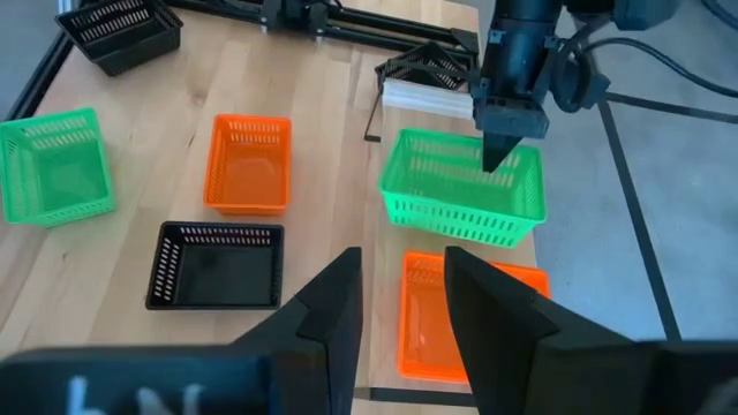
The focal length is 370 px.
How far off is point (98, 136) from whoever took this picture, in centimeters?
roughly 51.5 cm

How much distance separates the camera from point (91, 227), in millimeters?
roughly 511 mm

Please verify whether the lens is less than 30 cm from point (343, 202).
no

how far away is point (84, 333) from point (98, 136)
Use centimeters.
roughly 26.5 cm

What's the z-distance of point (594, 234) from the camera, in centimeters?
roughly 173.7 cm

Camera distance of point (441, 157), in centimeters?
roughly 44.1 cm

